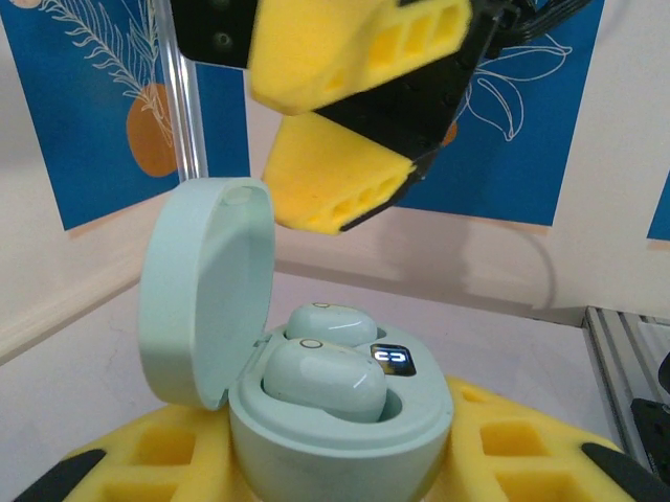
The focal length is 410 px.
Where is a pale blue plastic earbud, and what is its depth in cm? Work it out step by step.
Pixel: (315, 373)
Edge pixels: (268, 360), (386, 395)
Size in the image = √((386 − 268)² + (395 − 360)²) = 123 px
True size ≈ 2.1 cm
Distance from the camera = focal length × true size ÷ size in the image = 410 × 2.1 ÷ 123 = 7.0 cm
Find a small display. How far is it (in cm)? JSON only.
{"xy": [394, 358], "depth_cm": 8.4}
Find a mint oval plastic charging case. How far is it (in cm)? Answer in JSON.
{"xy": [283, 455], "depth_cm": 5.8}
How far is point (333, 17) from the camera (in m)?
0.087
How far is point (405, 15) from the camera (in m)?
0.092
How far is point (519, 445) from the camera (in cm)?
6.8
